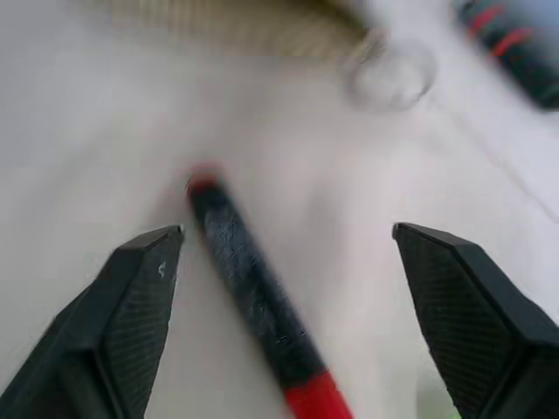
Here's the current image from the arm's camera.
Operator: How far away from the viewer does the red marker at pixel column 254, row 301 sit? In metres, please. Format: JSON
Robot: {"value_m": 0.138}
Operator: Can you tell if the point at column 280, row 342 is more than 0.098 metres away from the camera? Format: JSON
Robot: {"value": true}
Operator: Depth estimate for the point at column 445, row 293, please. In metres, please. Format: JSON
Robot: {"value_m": 0.074}
